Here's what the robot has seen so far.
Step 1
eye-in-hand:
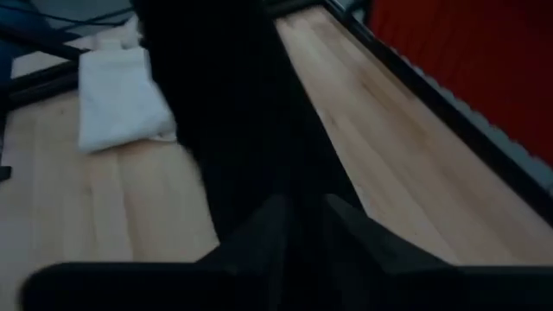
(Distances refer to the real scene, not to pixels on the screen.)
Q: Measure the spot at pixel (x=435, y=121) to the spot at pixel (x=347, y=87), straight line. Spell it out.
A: seventeen centimetres
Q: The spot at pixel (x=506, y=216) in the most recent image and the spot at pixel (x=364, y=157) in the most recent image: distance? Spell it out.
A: twenty centimetres
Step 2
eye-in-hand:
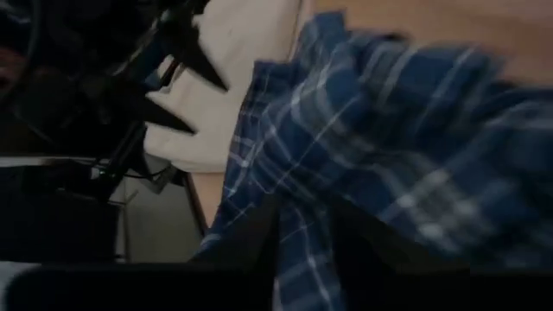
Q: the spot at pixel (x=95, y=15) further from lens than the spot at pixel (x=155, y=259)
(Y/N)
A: N
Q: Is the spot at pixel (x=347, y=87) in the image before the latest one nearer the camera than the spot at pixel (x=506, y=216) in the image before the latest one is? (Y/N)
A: N
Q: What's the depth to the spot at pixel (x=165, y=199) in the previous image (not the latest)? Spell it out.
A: forty-three centimetres
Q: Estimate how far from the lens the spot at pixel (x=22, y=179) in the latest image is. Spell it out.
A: fifty-four centimetres
